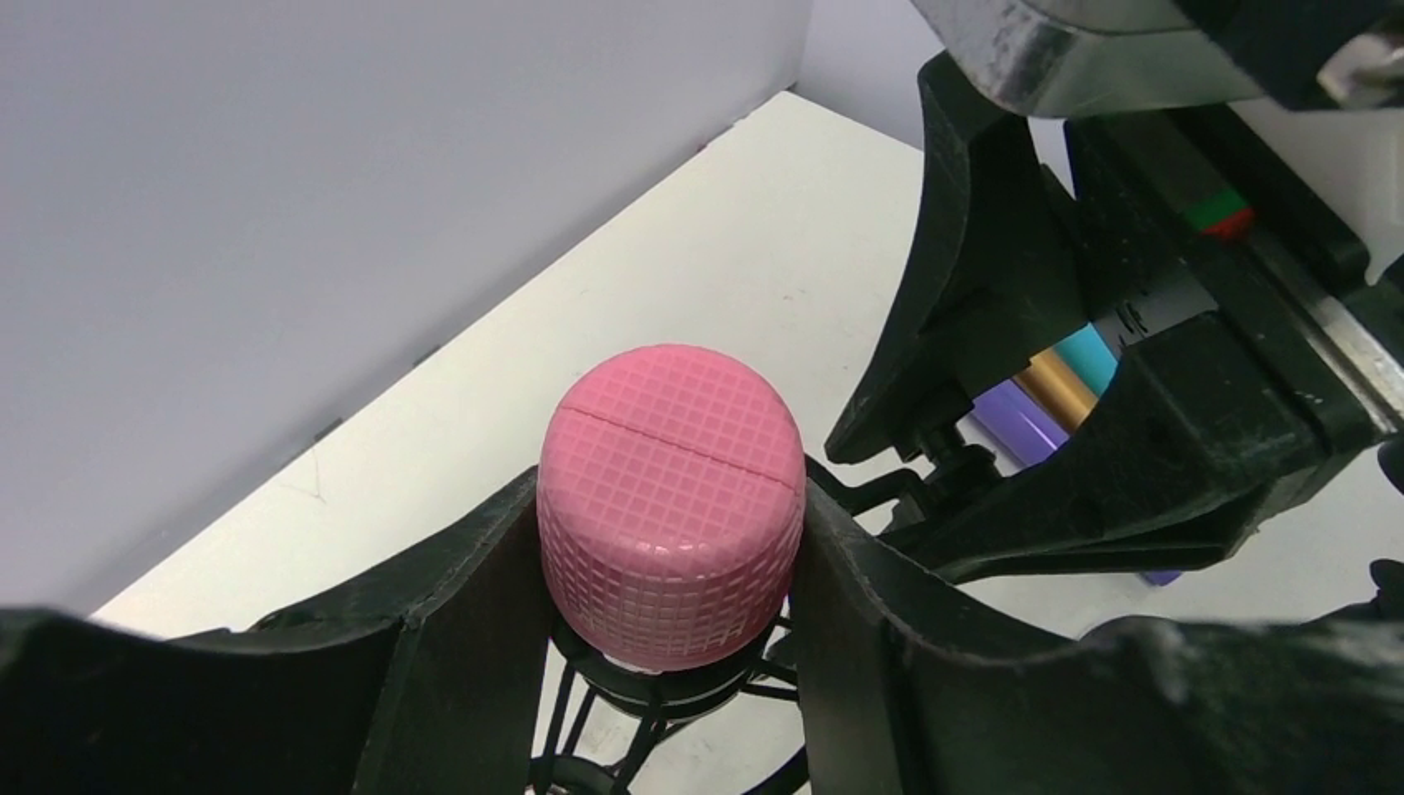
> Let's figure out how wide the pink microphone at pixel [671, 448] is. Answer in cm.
3.9cm.
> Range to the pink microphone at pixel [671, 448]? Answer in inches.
4.1in.
